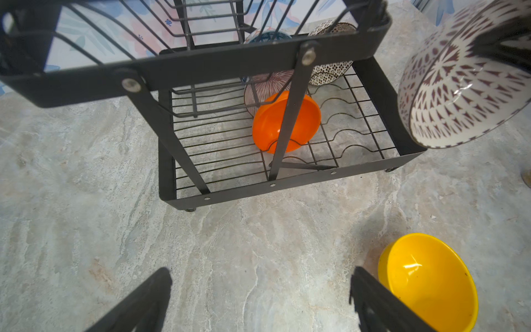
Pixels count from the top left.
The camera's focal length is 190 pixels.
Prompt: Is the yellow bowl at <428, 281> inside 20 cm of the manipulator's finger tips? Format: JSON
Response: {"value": false}

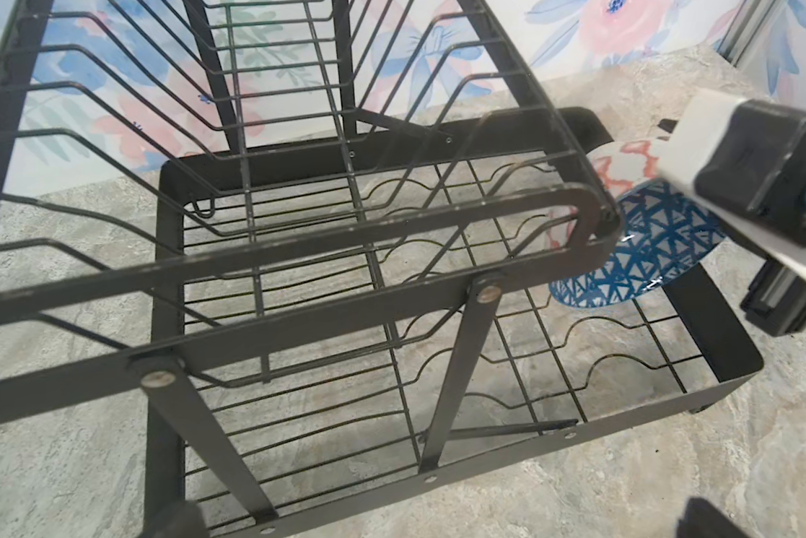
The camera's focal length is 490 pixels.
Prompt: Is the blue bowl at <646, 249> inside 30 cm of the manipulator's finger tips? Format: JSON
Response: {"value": true}

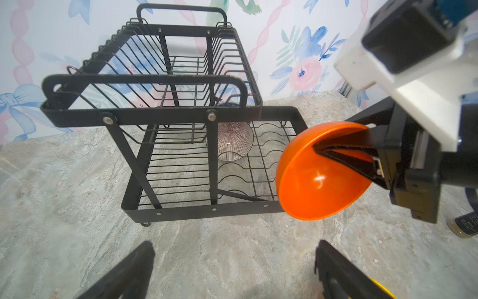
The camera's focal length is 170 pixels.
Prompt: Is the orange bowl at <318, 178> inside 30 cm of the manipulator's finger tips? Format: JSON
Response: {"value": true}

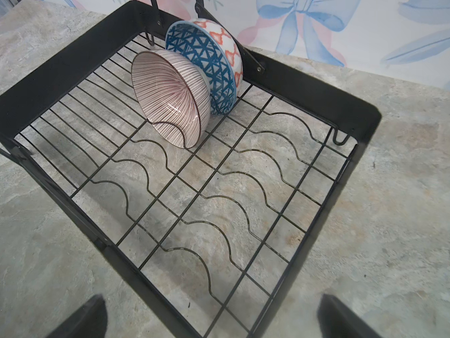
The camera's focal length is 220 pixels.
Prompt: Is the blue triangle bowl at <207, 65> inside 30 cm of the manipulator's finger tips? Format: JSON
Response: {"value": true}

